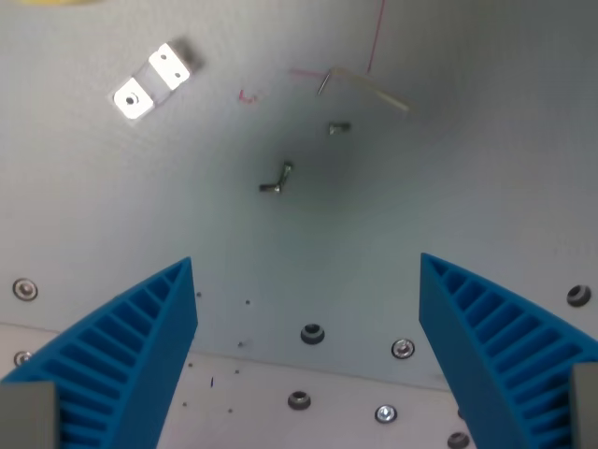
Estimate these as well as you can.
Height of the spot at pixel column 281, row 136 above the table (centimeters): 0
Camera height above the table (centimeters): 36
